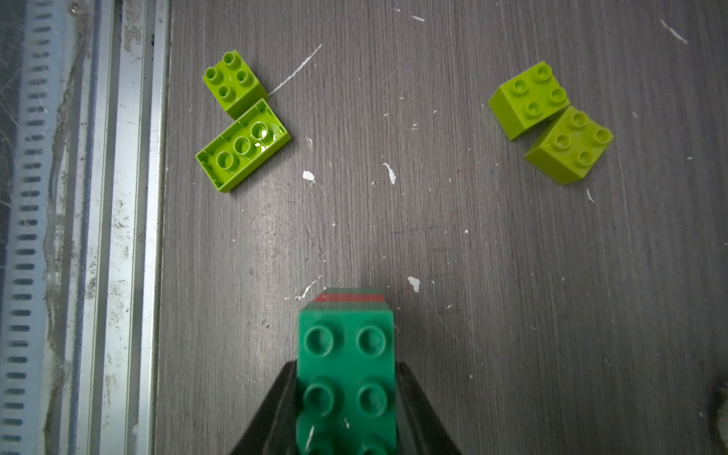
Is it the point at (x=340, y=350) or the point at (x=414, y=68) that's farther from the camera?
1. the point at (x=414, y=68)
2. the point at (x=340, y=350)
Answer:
1
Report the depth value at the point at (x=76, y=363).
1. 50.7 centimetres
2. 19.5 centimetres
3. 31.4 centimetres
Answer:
2
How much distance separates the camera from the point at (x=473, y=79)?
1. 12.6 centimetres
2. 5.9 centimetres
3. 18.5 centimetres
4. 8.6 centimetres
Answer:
3
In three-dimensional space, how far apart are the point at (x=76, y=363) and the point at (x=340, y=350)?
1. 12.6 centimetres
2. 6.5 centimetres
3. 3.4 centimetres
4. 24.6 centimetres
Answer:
4
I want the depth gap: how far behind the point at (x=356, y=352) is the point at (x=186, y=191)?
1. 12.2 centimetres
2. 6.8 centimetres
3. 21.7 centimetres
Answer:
1
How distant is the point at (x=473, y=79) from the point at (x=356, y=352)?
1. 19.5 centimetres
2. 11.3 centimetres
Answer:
1
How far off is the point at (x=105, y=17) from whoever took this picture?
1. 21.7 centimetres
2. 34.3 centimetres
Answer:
1
